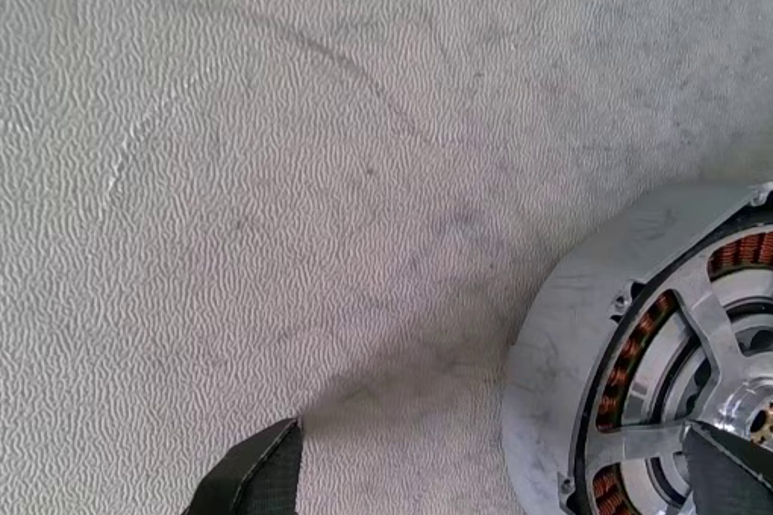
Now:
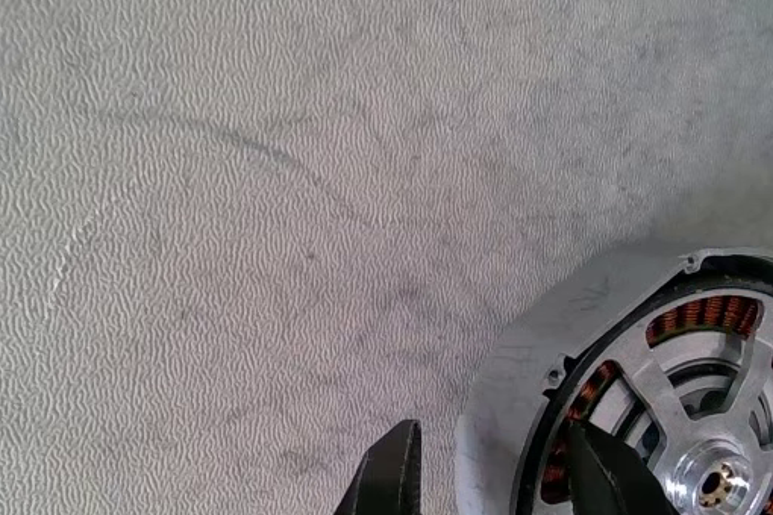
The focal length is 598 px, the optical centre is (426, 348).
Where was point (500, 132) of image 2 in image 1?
[563, 54]
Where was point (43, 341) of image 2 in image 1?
[96, 243]
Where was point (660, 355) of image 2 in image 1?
[717, 289]
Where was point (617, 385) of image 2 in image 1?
[674, 319]
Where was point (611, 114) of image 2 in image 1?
[672, 44]
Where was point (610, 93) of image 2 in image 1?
[672, 21]
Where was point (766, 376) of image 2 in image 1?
out of view
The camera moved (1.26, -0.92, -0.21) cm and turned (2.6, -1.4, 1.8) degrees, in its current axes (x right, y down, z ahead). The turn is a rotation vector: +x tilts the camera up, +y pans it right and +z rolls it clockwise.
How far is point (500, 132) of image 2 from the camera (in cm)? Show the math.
In image 1: (563, 54)
Lens distortion: small
Corrected for the turn = (563, 54) rotated by (-2.6, 1.4, -1.8) degrees = (567, 81)
Parallax in x = 567 − 500 = 67 px
Pixels from centre = 567 − 426 = 141 px
Depth = (focal length × move right − pixels from centre × move ahead) / parallax = (598 × 1.26 − 141 × (-0.21)) / 67 = (753.48 − (-29.61)) / 67 = 783.09 / 67 = 11.7 cm
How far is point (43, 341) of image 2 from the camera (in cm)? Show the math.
In image 1: (96, 243)
Lens distortion: small
Corrected for the turn = (96, 243) rotated by (-2.6, 1.4, -1.8) degrees = (114, 282)
Parallax in x = 114 − 43 = 71 px
Pixels from centre = 114 − 426 = -312 px
Depth = (focal length × move right − pixels from centre × move ahead) / parallax = (598 × 1.26 − (-312) × (-0.21)) / 71 = (753.48 − 65.52) / 71 = 687.96 / 71 = 9.7 cm
